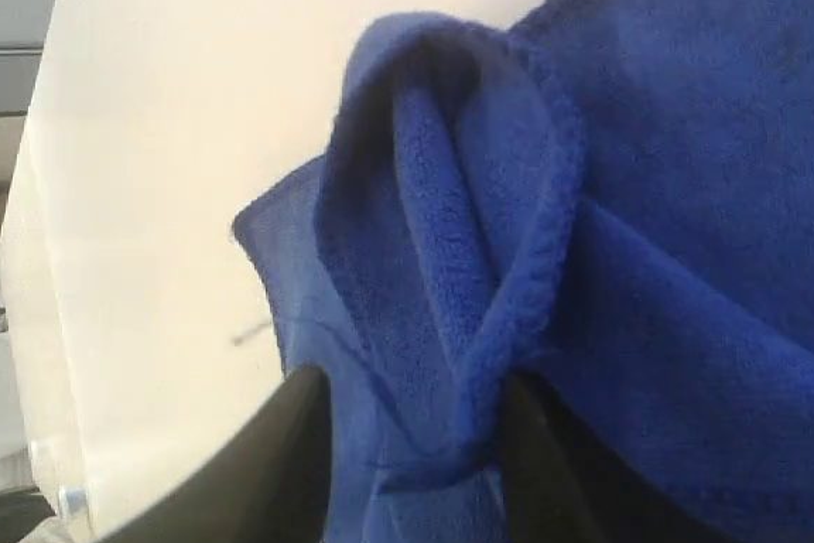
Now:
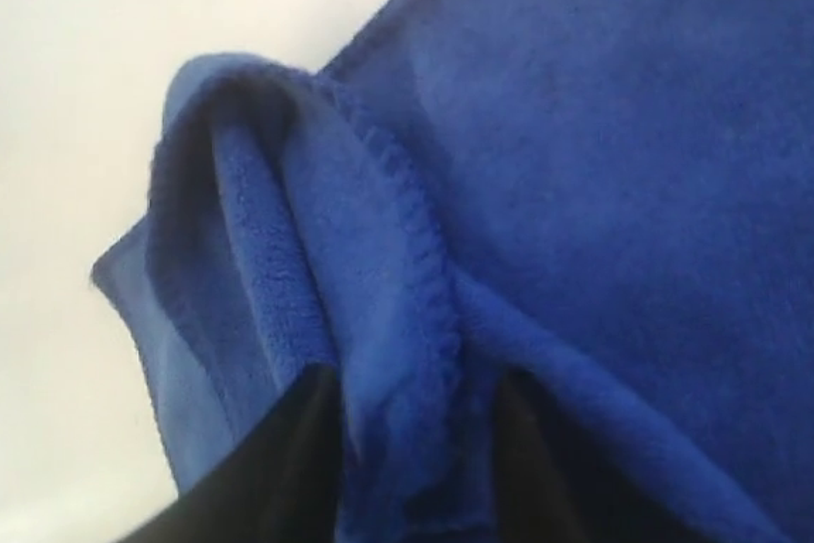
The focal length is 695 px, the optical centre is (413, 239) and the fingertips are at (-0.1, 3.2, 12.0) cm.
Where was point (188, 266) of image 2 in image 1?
[350, 222]
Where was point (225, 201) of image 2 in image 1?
[401, 161]
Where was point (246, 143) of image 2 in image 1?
[427, 106]
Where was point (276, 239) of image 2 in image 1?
[451, 202]
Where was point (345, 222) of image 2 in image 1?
[523, 191]
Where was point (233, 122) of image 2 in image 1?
[417, 84]
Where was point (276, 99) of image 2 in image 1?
[462, 61]
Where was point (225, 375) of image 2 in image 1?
[374, 329]
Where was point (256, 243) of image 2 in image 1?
[432, 204]
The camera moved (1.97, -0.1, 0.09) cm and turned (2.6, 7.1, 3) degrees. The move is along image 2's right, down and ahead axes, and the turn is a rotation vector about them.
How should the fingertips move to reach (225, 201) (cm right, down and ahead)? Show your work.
Same point in image 1: (401, 161)
Lens distortion: small
With the camera's turn undone = (401, 161) rotated by (-2.6, -7.1, -3) degrees = (311, 195)
Parallax in x = 311 - 225 = 86 px
Pixels from centre = 311 - 413 = -102 px
Depth = (focal length * move right - pixels from centre * move ahead) / parallax = (695 * 1.97 - (-102) * 0.09) / 86 = (1369.15 - (-9.18)) / 86 = 1378.33 / 86 = 16.0 cm
Right of the camera = (x - centre x) * depth / focal length = (225 - 413) * 16.0 / 695 = -4.3 cm
Down from the camera = (y - centre y) * depth / focal length = (201 - 239) * 16.0 / 695 = -0.9 cm
Offset = (right, down, depth) - fingertips = (-4.3, -0.9, 16.0) - (-0.1, 3.2, 12.0) = (-4.2, -4.1, 4.0) cm
Between the fingers? no
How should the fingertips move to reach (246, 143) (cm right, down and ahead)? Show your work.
Same point in image 1: (427, 106)
Lens distortion: small
With the camera's turn undone = (427, 106) rotated by (-2.6, -7.1, -3) degrees = (335, 139)
Parallax in x = 335 - 246 = 89 px
Pixels from centre = 335 - 413 = -78 px
Depth = (focal length * move right - pixels from centre * move ahead) / parallax = (695 * 1.97 - (-78) * 0.09) / 89 = (1369.15 - (-7.02)) / 89 = 1376.17 / 89 = 15.5 cm
Right of the camera = (x - centre x) * depth / focal length = (246 - 413) * 15.5 / 695 = -3.7 cm
Down from the camera = (y - centre y) * depth / focal length = (143 - 239) * 15.5 / 695 = -2.1 cm
Offset = (right, down, depth) - fingertips = (-3.7, -2.1, 15.5) - (-0.1, 3.2, 12.0) = (-3.6, -5.3, 3.5) cm
Between the fingers? no
